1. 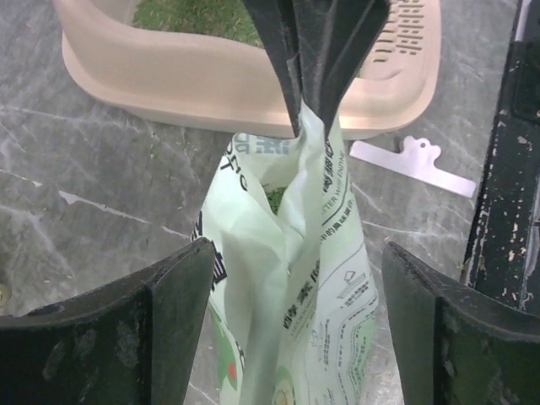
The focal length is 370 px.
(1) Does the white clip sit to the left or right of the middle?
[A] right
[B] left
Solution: [A] right
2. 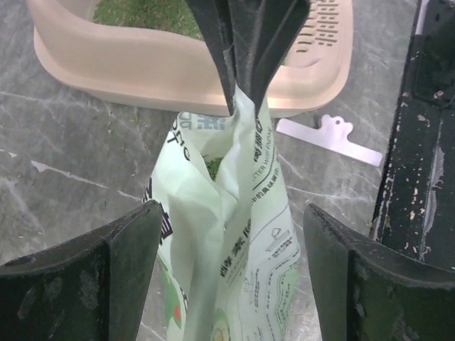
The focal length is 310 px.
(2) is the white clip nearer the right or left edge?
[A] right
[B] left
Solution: [A] right
